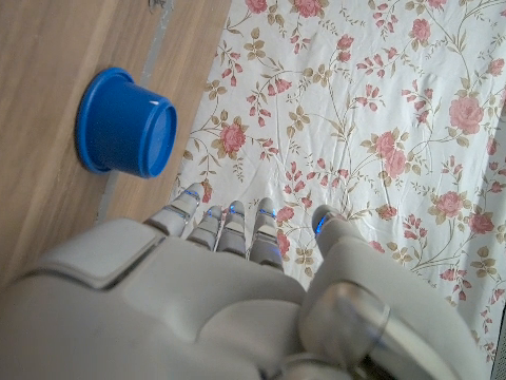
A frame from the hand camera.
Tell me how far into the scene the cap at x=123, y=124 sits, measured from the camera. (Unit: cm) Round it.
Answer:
Looks like 17 cm.
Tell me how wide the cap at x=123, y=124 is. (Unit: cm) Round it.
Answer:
About 8 cm.
